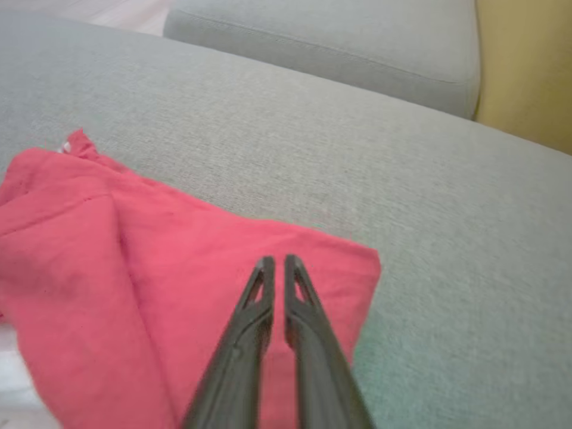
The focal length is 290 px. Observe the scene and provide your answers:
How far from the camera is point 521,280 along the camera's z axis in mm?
204

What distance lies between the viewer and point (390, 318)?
7.21 inches

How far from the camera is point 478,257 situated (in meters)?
0.21

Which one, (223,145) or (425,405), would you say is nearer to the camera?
(425,405)

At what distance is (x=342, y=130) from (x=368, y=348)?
194mm

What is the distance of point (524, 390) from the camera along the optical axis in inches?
6.46

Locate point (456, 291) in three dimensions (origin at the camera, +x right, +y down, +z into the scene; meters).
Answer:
(0.112, 0.050, 0.198)

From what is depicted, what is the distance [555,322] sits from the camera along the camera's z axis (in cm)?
18.7

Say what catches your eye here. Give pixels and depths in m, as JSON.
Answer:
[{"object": "yellow backrest", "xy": [565, 77], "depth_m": 0.348}]

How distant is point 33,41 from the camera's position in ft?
1.14

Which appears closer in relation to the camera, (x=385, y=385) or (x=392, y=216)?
(x=385, y=385)

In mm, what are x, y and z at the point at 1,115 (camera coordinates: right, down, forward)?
(-265, -93, 257)

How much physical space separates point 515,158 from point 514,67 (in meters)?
0.21

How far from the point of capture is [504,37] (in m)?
0.46

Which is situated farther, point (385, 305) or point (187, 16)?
point (187, 16)

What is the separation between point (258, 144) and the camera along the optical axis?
0.860 feet

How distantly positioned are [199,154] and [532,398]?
271 millimetres

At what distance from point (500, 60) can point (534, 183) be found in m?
0.29
